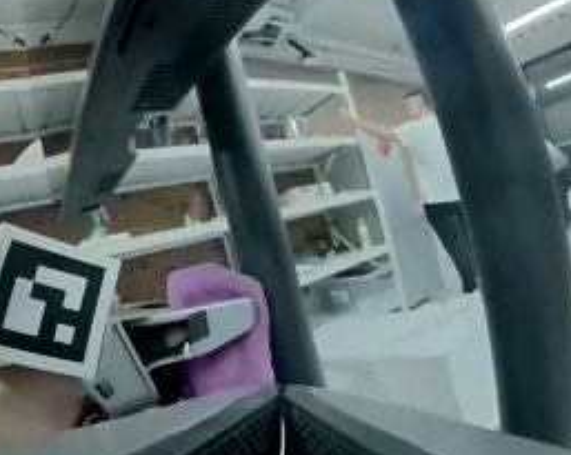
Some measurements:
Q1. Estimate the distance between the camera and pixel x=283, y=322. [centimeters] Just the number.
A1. 29.5

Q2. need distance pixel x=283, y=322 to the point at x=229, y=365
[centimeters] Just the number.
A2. 6.9

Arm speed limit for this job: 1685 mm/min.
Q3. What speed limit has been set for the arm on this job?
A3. The arm speed limit is 1685 mm/min.

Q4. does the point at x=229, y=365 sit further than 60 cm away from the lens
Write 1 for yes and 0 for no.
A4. 0

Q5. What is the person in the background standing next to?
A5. The person is standing next to the white shelves.

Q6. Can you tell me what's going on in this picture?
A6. A tilted view from a robot or hand-held gripper shows a black-and-white square marker, a purple object, dark bars in the foreground, and a person in a white top reaching toward white shelves.

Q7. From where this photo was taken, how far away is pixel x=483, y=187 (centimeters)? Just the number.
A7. 15.0

